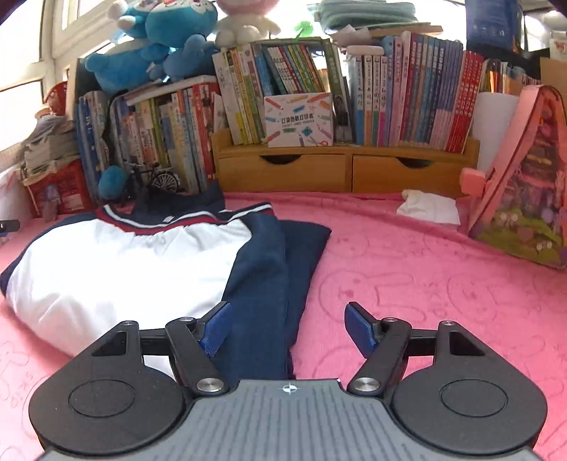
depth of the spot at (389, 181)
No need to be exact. 422 mm
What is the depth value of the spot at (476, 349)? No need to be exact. 64 mm
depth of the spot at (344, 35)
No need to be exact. 350 mm
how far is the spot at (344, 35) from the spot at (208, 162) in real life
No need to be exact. 347 mm
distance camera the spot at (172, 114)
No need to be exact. 463 mm
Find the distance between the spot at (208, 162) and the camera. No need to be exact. 472 mm
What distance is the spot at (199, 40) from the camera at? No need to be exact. 369 mm
